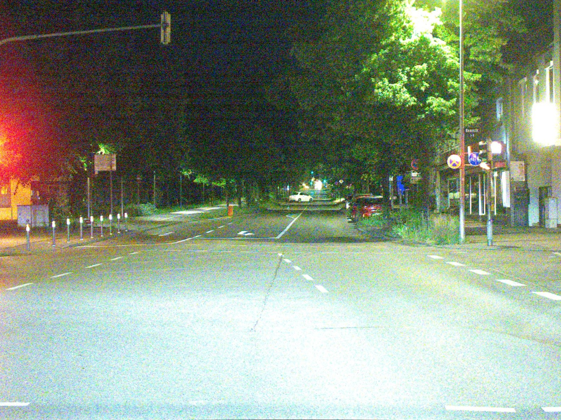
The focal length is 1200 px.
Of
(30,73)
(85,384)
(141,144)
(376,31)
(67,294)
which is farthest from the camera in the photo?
(141,144)

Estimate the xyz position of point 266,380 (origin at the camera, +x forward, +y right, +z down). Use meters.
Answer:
(9.82, -0.11, 1.39)

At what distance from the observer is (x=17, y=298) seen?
1718 centimetres

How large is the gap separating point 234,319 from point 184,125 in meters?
57.1

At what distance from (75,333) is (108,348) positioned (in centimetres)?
129

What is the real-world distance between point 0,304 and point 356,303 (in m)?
4.87

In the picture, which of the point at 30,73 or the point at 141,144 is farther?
the point at 141,144

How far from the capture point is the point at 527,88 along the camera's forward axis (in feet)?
168

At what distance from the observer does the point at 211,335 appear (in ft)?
42.2

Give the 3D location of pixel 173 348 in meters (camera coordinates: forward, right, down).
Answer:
(11.82, -1.06, 1.35)

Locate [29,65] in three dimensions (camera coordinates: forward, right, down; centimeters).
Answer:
(6058, -1263, -722)

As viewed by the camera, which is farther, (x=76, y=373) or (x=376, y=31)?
(x=376, y=31)

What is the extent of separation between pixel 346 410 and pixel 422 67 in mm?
31277

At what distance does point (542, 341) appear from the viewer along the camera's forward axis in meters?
12.7

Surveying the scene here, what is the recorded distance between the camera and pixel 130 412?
27.4 feet

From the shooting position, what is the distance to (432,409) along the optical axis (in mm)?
8559

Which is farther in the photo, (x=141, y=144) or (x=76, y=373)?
(x=141, y=144)

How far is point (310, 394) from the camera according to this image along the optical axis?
908cm

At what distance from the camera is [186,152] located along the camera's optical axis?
69.4 metres

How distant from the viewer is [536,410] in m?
8.58

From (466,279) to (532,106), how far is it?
28968mm

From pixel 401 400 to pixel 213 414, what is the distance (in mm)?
1502

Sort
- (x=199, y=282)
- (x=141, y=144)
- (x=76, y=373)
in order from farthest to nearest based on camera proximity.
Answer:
1. (x=141, y=144)
2. (x=199, y=282)
3. (x=76, y=373)
